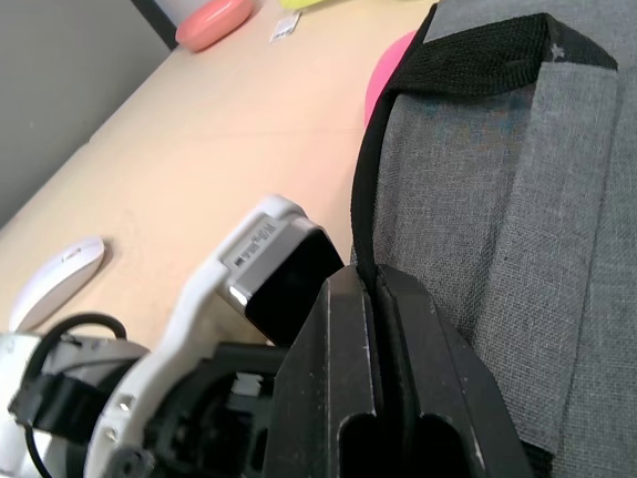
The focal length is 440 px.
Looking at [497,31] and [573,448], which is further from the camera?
[497,31]

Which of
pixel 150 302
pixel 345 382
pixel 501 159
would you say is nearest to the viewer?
pixel 345 382

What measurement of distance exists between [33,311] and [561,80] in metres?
0.441

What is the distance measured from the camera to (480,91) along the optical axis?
0.425ft

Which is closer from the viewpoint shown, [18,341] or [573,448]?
[573,448]

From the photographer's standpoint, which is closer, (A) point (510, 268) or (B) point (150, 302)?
(A) point (510, 268)

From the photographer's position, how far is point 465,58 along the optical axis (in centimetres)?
13.6

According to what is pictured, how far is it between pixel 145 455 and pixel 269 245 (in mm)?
76

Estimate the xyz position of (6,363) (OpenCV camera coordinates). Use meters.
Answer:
(-0.123, 0.049, 0.171)

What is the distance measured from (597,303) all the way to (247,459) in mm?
99

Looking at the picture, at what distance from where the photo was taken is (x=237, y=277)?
15.5 centimetres

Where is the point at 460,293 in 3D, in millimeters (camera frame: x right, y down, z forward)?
(33, 13, 100)

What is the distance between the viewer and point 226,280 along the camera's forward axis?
156mm

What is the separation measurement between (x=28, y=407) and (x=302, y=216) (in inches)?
4.43

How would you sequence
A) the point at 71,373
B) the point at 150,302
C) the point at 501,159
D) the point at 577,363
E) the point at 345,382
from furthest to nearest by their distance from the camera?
1. the point at 150,302
2. the point at 71,373
3. the point at 501,159
4. the point at 577,363
5. the point at 345,382

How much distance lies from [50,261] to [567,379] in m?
0.470

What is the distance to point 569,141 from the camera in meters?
0.108

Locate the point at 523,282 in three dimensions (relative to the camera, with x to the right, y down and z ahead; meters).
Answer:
(0.043, 0.009, 0.091)

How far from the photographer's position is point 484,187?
0.366ft

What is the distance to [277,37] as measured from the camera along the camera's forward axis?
1.872 ft

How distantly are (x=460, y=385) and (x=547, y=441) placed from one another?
3.0 centimetres

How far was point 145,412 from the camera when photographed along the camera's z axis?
0.131 metres

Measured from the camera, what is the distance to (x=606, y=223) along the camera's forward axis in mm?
98
